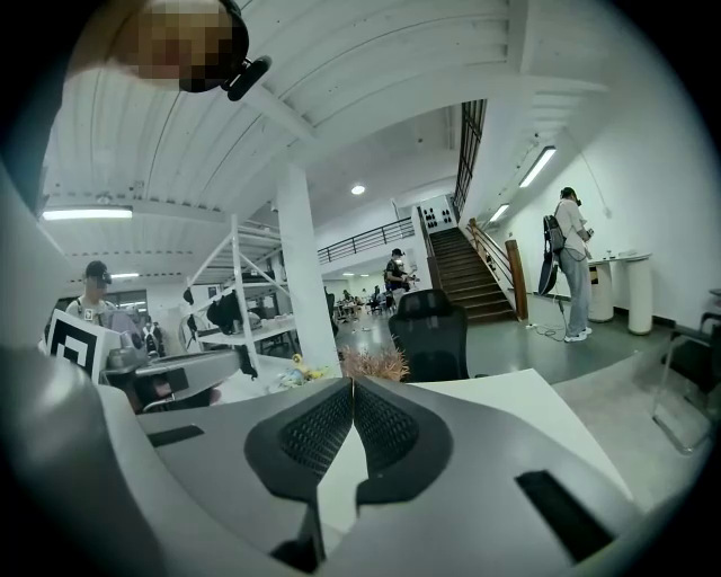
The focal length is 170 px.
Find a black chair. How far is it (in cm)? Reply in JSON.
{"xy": [434, 328], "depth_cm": 100.9}
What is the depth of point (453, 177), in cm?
505.0
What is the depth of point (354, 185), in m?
5.792
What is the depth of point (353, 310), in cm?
615.7
